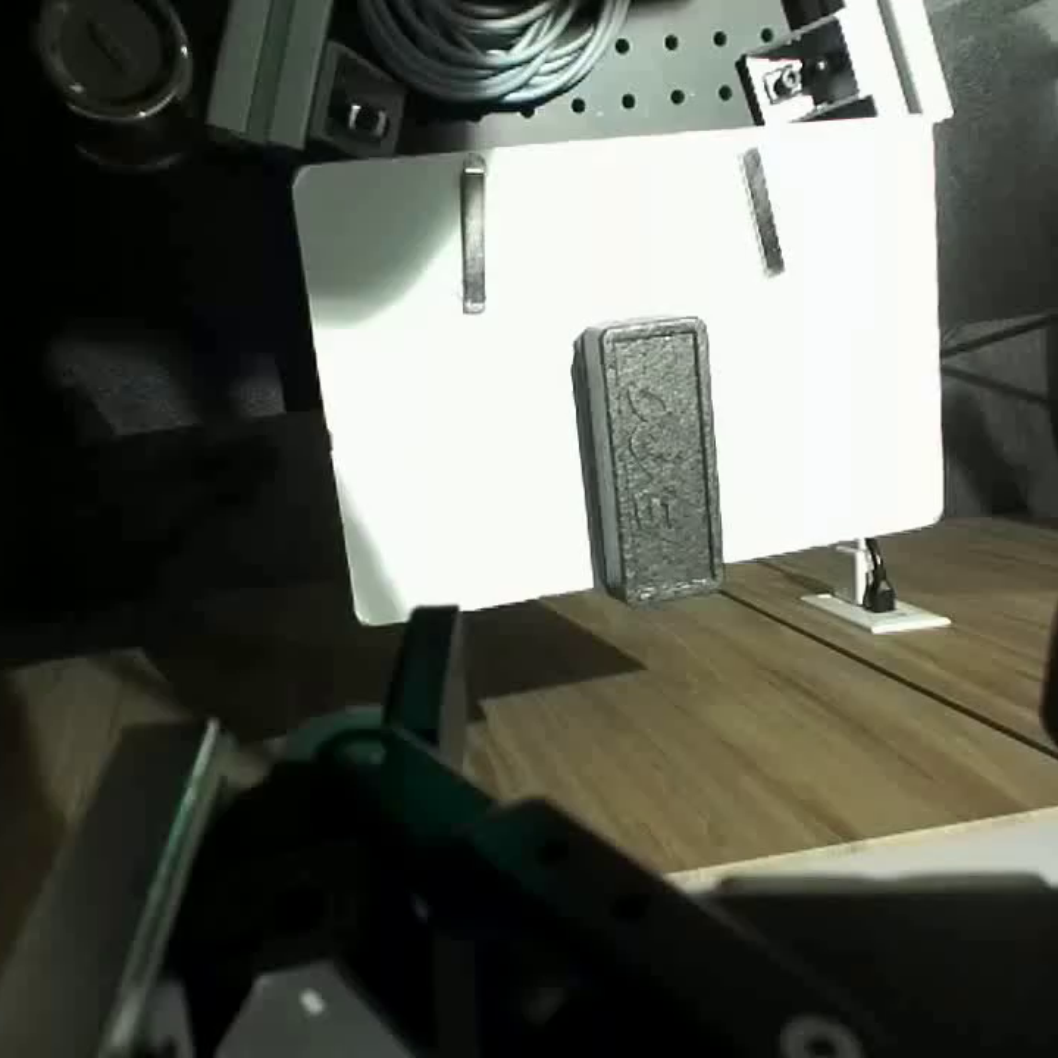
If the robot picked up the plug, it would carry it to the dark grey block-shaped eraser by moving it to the left in the frame.
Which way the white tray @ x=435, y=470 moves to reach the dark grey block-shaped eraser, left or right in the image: right.
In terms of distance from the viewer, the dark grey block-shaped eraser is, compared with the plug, closer.
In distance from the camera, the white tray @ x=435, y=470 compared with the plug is closer.
